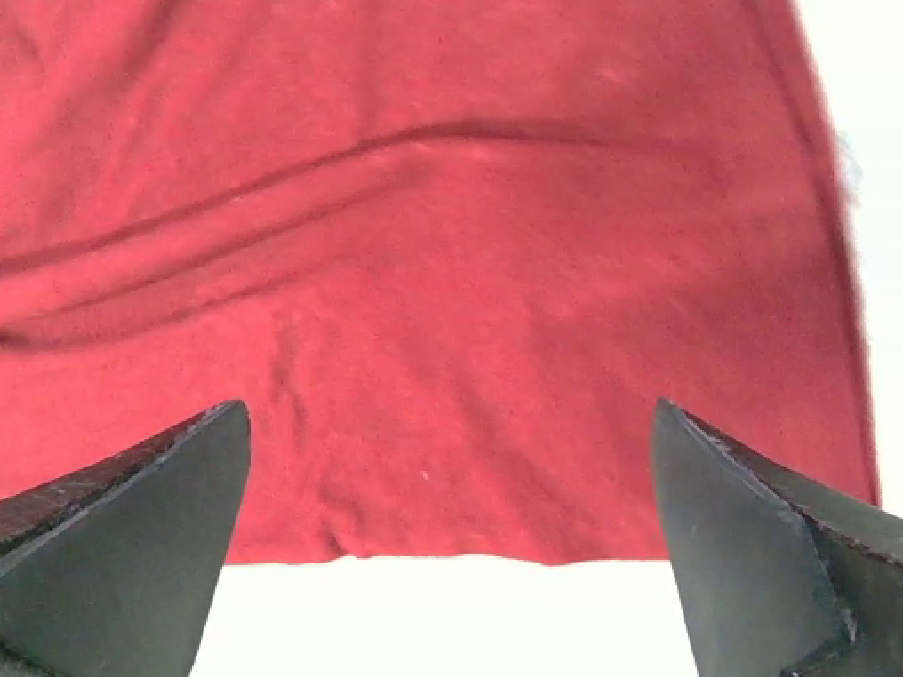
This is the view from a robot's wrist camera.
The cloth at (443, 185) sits 100 millimeters from the gripper's fingertips.
